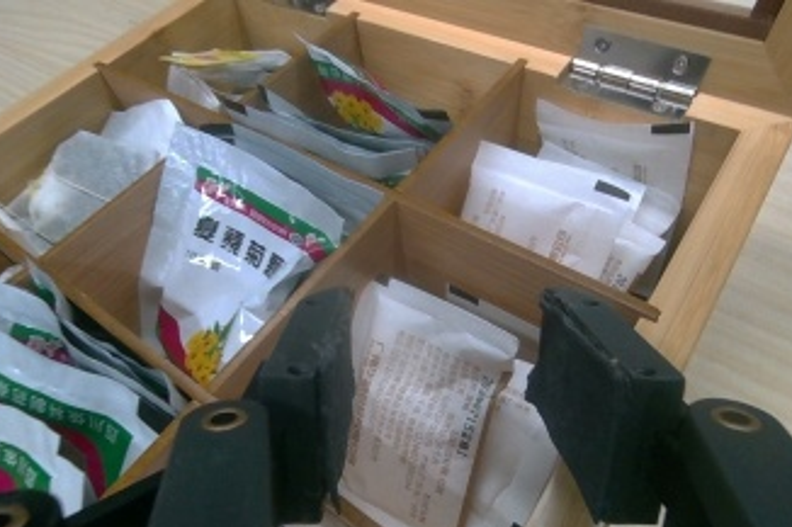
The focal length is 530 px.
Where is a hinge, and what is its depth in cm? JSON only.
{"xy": [642, 74], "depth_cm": 16.1}
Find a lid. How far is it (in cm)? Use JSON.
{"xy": [771, 42], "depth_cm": 14.1}
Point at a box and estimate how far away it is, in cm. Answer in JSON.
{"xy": [472, 57], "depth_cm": 17.9}
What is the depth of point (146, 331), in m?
0.17
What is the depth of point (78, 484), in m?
0.11
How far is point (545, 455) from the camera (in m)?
0.12
